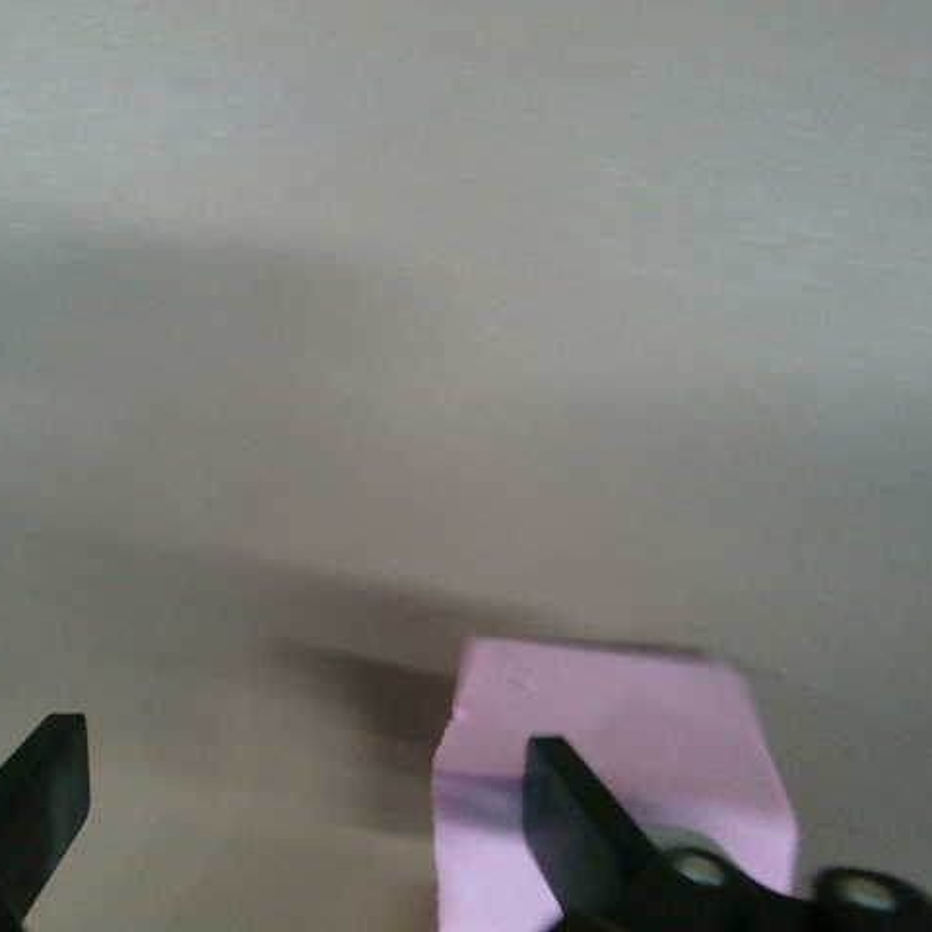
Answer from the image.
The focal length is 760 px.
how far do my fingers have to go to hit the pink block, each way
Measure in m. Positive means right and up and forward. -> +0.076, +0.009, -0.004
